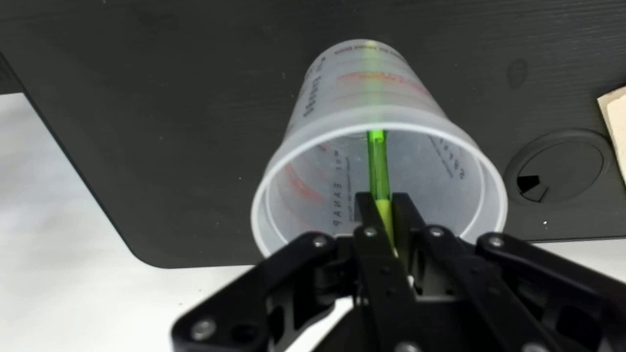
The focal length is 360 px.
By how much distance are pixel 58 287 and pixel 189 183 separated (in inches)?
14.75

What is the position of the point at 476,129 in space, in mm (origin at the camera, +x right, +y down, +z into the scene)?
(102, -31, 230)

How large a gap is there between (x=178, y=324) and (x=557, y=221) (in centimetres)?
29.5

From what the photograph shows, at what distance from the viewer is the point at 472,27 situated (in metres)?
0.19

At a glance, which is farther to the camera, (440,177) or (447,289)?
(440,177)

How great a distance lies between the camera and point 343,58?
0.17 m

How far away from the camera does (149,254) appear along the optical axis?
0.32 meters

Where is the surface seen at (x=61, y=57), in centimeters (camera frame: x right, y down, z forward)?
(-14.7, -6.9, 20.8)

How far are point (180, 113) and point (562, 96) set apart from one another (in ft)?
0.77

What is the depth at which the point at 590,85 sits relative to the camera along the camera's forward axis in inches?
8.24

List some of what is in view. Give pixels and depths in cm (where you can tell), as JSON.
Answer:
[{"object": "round grommet", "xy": [560, 166], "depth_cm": 24.6}, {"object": "black table", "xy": [185, 161], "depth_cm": 25.3}, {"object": "green-yellow pen", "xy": [378, 168], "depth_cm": 17.8}, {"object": "clear cup", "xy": [470, 161]}]

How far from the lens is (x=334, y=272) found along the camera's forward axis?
0.396 feet

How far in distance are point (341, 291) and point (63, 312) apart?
1.640 ft

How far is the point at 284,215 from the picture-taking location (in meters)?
0.17

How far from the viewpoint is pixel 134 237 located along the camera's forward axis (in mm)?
307

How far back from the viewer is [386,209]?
0.17 meters

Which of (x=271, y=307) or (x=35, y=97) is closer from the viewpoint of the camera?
(x=271, y=307)
